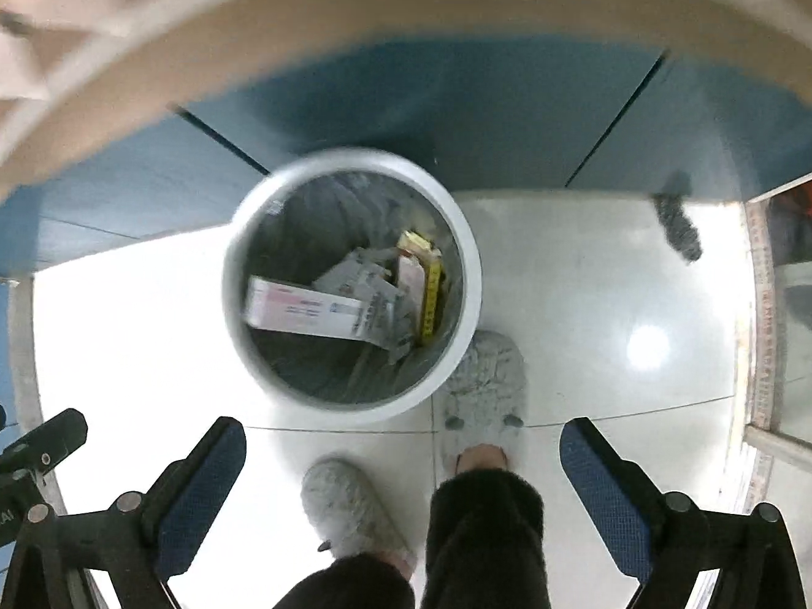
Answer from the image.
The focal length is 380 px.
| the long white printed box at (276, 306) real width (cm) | 3.5 |
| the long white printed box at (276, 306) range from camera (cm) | 27.3 |
